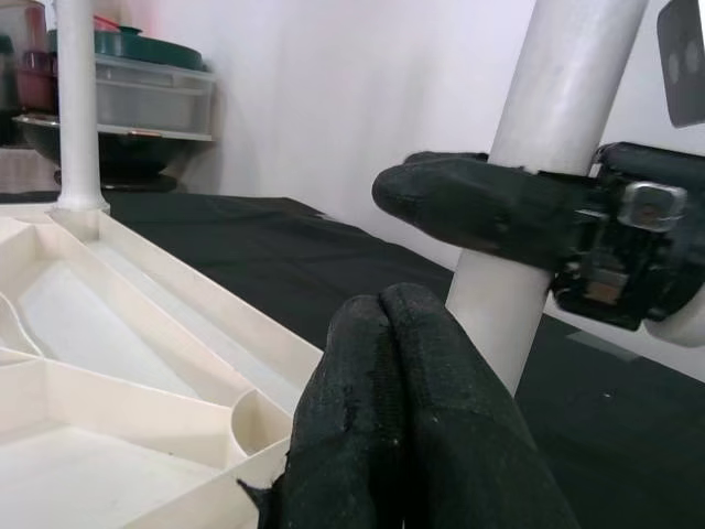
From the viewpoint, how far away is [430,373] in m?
0.065

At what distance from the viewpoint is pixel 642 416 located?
38.8cm

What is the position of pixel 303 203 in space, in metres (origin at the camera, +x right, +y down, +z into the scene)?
(-0.112, -0.131, 0.953)

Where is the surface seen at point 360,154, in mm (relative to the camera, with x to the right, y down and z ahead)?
(9, -211, 857)

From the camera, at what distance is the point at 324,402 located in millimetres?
63

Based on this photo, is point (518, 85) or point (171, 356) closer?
point (518, 85)

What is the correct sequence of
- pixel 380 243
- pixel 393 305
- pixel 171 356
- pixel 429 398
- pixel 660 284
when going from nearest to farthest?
1. pixel 429 398
2. pixel 393 305
3. pixel 660 284
4. pixel 171 356
5. pixel 380 243

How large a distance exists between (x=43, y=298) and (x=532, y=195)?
0.374m

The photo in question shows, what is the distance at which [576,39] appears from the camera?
150mm

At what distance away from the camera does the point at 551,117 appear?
0.157m

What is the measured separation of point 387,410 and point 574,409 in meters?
0.381

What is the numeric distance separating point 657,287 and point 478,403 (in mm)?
118

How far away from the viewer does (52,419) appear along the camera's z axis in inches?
9.37

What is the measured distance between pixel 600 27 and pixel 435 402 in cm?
14.8

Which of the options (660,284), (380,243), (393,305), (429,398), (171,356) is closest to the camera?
(429,398)

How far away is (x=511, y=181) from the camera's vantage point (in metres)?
0.150

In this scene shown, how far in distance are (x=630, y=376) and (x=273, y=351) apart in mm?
390

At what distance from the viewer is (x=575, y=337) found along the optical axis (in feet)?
1.767

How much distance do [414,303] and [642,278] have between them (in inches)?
4.14

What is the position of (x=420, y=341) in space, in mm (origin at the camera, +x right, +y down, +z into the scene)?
(10, 12, 71)

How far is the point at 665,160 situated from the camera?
14.2 centimetres

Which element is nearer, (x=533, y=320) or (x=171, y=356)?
(x=533, y=320)

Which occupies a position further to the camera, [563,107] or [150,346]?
[150,346]
